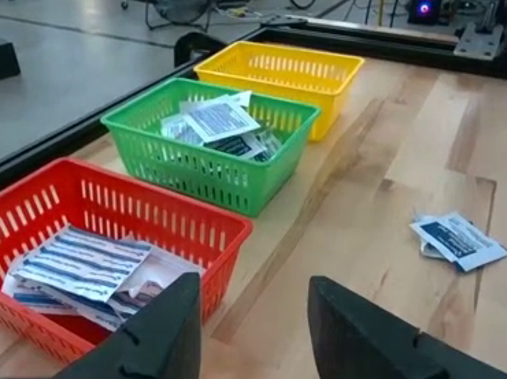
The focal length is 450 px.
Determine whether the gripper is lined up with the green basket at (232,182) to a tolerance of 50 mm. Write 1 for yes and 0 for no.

1

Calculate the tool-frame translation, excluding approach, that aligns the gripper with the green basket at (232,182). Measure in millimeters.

Left: 1 mm / down: 33 mm.

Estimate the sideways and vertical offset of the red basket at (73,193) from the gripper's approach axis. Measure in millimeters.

Left: 113 mm / down: 36 mm.

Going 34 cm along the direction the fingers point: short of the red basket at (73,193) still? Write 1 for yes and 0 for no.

0

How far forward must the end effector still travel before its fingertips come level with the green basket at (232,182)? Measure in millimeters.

220 mm.

